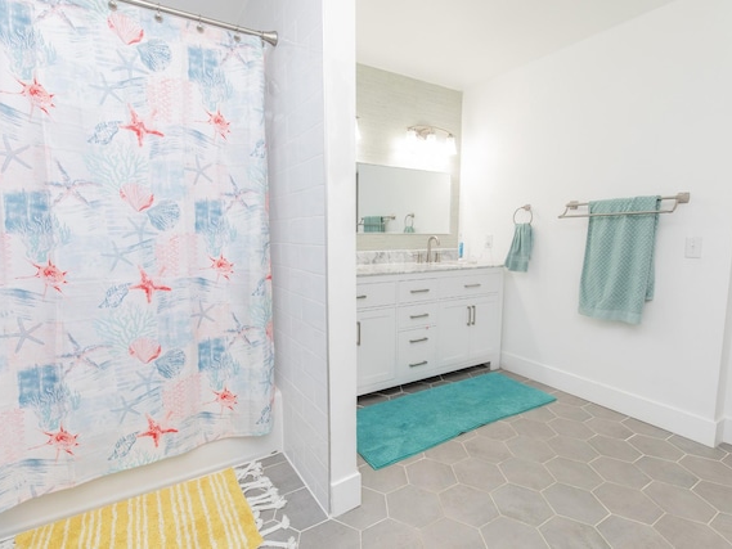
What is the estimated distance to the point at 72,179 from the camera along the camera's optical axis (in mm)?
1302

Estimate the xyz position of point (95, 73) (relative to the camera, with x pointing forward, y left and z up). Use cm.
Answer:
(131, 98, 73)

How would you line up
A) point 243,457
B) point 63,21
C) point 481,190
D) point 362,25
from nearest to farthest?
point 63,21
point 243,457
point 362,25
point 481,190

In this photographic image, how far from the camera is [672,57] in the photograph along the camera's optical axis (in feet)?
6.61

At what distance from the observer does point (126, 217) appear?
140 cm

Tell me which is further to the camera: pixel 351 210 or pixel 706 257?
pixel 706 257

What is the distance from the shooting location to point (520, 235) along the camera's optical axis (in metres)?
2.77

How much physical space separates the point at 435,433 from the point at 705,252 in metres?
1.74

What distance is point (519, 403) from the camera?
2.41 meters

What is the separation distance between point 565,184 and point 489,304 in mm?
1033

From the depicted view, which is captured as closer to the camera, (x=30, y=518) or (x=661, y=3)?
(x=30, y=518)

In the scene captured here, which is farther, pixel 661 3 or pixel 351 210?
pixel 661 3

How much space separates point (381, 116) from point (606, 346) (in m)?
2.33

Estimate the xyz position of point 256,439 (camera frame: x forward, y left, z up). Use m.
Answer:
(1.81, 0.55, -0.82)

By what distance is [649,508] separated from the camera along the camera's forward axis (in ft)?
4.89

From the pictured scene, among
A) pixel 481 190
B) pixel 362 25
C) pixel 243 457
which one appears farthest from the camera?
pixel 481 190

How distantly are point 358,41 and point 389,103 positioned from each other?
0.57 meters

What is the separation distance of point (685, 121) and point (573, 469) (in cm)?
193

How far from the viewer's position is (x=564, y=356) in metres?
2.63

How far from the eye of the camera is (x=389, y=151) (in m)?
2.99

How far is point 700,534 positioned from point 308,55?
2.33m

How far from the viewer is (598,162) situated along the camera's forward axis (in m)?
2.36

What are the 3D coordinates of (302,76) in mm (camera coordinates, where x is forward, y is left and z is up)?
(1436, 250, 784)
